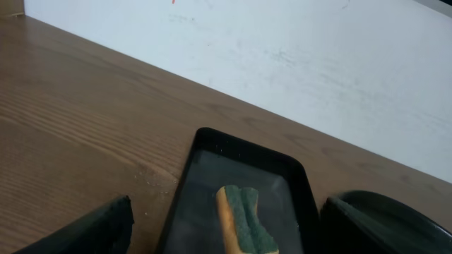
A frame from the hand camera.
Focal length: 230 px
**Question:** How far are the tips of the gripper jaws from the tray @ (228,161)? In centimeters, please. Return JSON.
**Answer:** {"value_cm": 29.0}

